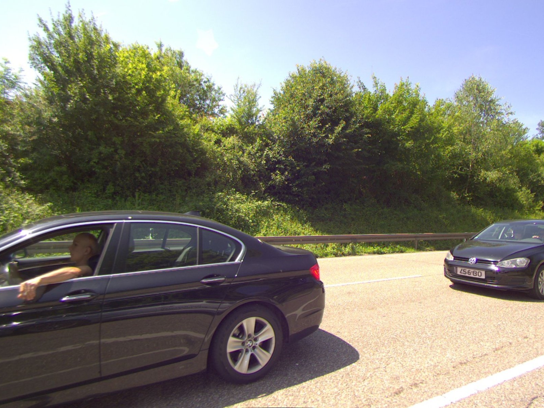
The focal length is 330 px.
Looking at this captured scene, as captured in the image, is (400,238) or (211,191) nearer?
(211,191)

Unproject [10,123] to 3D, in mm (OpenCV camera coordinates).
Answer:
(-9250, -2724, 12173)

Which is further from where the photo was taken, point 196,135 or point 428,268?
point 196,135

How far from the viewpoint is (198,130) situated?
1501 centimetres

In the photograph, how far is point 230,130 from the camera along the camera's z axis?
17.8m

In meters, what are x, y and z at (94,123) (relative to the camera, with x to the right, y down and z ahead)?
(-6.89, -3.01, 13.21)

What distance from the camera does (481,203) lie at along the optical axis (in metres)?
25.1

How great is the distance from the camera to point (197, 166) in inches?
623

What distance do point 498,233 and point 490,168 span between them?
17.4 m

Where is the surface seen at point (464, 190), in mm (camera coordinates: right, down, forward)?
(14029, -969, 23943)

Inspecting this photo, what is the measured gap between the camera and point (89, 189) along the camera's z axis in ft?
42.2

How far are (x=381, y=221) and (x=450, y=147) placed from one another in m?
9.90

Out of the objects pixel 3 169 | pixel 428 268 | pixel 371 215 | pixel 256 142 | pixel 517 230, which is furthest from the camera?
pixel 371 215

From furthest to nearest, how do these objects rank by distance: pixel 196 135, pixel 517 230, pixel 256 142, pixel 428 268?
pixel 256 142
pixel 196 135
pixel 428 268
pixel 517 230

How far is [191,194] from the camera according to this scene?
1435cm

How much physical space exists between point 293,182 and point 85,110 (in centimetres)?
927

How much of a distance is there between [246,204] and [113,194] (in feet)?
17.2

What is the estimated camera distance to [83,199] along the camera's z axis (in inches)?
478

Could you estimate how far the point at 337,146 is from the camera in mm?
17246

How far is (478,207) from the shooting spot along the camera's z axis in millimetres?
23622

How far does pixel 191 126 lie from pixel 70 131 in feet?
15.6

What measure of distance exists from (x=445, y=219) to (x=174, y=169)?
636 inches

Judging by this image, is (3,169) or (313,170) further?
(313,170)
